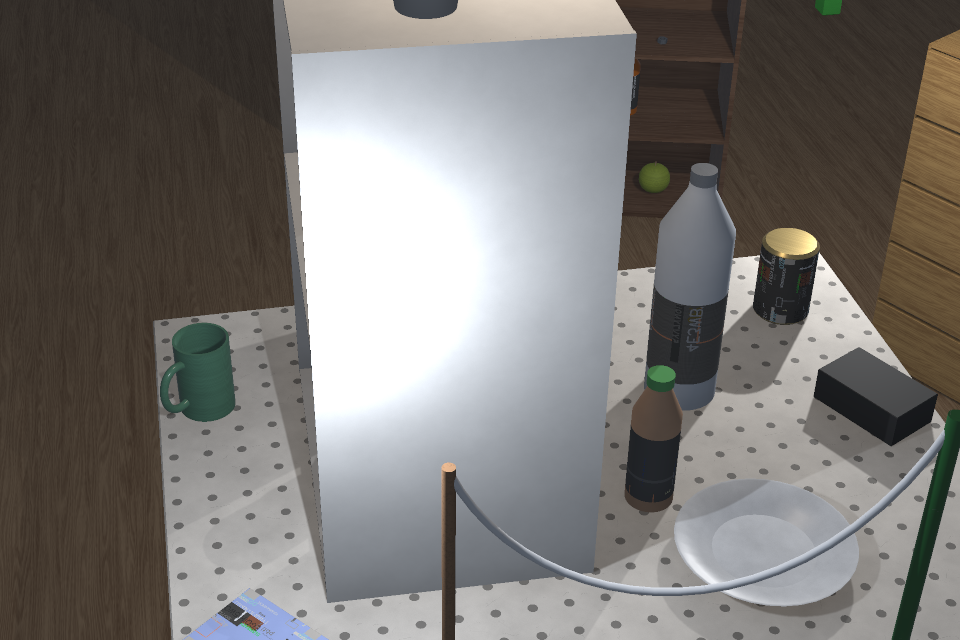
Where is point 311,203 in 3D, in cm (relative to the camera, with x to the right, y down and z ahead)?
(-14.4, -9.9, 126.3)

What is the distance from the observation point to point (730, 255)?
5.586 feet

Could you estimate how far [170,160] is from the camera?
3.76 meters

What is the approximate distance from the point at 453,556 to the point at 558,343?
0.23m

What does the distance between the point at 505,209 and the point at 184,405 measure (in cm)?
62.6

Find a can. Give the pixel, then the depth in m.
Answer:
(786, 276), 1.911 m

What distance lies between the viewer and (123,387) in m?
2.99

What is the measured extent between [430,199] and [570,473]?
1.181 ft

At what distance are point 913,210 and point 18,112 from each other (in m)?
2.36

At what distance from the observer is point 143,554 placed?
260.6 centimetres

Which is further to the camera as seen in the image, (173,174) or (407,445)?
(173,174)

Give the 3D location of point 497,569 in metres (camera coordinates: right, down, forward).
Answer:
(0.018, 0.261, 1.553)

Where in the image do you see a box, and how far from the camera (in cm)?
[875,396], 176.4 cm

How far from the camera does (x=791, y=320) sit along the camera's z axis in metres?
1.95

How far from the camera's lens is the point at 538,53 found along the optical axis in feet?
4.00

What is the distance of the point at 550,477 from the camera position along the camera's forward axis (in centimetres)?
149.1

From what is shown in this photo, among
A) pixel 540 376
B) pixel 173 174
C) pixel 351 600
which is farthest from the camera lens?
pixel 173 174

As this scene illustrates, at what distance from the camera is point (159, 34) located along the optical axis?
4376mm

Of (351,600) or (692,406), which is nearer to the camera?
(351,600)
